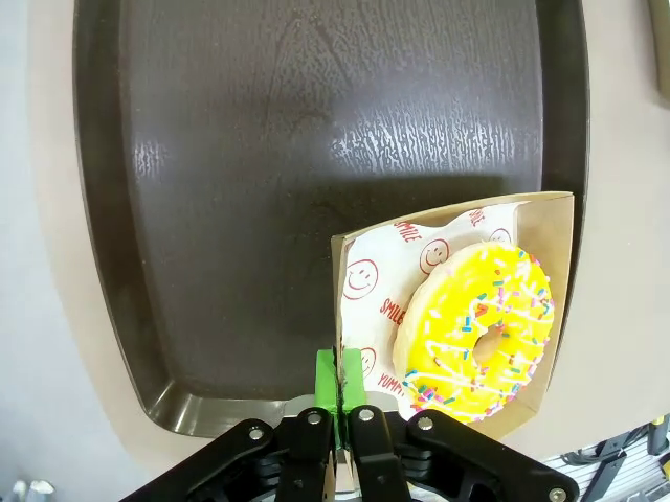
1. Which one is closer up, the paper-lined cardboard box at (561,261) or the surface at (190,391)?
the paper-lined cardboard box at (561,261)
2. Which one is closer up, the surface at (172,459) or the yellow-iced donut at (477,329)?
the yellow-iced donut at (477,329)
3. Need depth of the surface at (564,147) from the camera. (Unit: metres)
0.186 m
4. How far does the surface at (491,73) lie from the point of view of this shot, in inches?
7.2 in
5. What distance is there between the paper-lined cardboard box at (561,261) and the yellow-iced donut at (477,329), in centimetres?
6.5 cm
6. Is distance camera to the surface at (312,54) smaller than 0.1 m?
no
